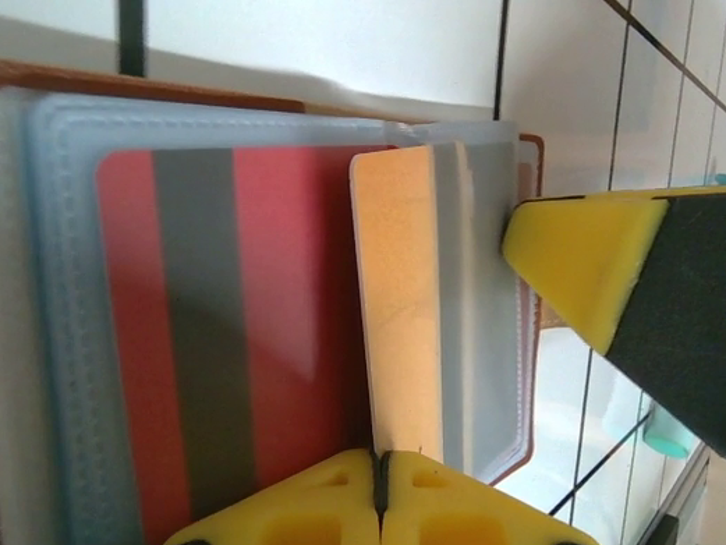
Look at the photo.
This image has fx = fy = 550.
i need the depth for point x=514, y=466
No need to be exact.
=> 16 cm
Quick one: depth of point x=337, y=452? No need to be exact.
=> 9 cm
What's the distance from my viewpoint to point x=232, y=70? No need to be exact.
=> 9 cm
